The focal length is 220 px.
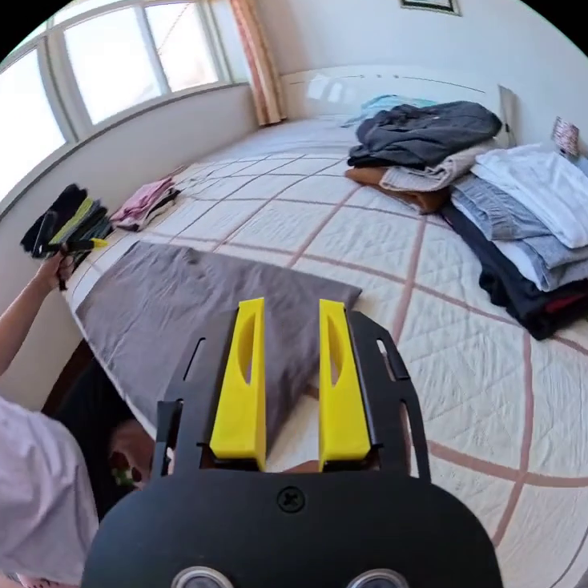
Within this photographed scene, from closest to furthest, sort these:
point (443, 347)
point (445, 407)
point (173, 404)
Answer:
point (173, 404) → point (445, 407) → point (443, 347)

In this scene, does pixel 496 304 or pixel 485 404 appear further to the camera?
pixel 496 304

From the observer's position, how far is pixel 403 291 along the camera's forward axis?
0.872 ft

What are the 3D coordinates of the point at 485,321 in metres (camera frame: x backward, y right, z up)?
(-0.213, 0.234, -0.024)

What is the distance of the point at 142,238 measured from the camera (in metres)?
0.573

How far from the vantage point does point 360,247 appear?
0.339 meters

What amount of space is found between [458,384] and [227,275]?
31.9 cm

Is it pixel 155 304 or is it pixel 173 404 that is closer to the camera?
pixel 173 404

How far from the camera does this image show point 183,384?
72 mm

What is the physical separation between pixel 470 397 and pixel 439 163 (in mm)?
361

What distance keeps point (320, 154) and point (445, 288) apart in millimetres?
738

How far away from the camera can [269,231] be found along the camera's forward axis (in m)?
0.418

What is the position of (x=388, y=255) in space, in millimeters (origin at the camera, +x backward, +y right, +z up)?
(-318, 140, 61)

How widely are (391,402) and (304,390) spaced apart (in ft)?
0.498

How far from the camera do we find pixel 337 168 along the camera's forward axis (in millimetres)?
624

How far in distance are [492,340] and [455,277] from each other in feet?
0.345

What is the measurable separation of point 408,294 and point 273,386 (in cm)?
19.7

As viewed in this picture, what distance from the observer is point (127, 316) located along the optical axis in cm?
33.3

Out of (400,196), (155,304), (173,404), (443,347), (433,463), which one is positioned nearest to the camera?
(173,404)

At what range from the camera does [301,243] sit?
370 millimetres

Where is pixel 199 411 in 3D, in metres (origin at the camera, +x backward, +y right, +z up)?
(-0.063, -0.032, -0.038)

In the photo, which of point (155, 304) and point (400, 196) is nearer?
point (155, 304)

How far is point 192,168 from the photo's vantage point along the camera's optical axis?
1078 mm
